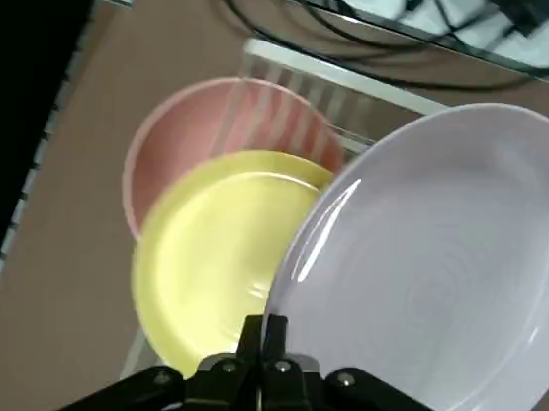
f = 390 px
**Question:** What depth would a depth sensor at the camera report for the surface at x=339, y=115? Give it in cm.
**Answer:** About 47.0 cm

**Question:** Camera distance of the surface at x=123, y=135? Give it in cm.
**Answer:** About 49.4 cm

**Question:** Estimate the true distance between the surface at x=123, y=135 and the surface at x=535, y=248. Give it in cm.
**Answer:** About 45.9 cm

**Question:** what depth is the surface at x=64, y=81 at
Give it in cm.
**Answer:** About 50.6 cm

